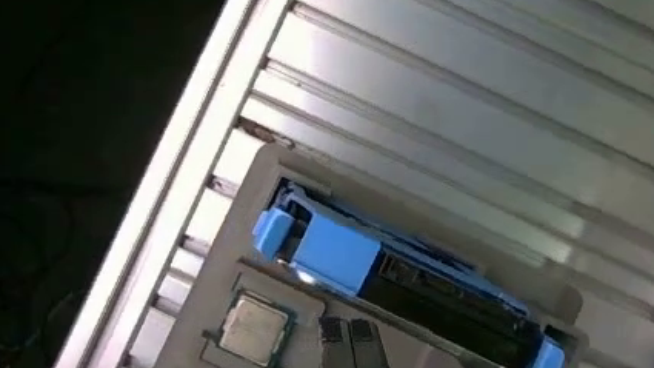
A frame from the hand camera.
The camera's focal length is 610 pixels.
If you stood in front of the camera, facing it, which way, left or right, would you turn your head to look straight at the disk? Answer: Left
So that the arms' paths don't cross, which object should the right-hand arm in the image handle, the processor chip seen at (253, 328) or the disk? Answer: The disk
